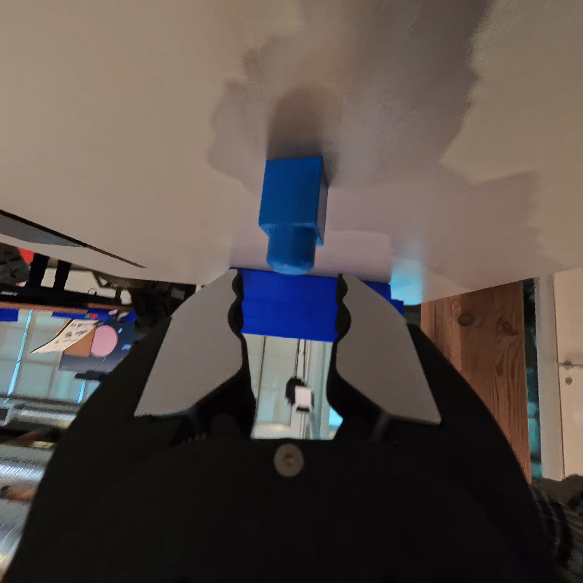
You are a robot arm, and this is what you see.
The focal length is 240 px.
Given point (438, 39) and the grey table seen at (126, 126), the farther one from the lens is the grey table seen at (126, 126).
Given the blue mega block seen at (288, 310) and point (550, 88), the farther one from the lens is the blue mega block seen at (288, 310).
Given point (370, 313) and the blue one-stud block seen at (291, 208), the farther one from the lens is the blue one-stud block seen at (291, 208).
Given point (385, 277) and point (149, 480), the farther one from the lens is point (385, 277).
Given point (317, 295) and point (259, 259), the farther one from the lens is point (317, 295).
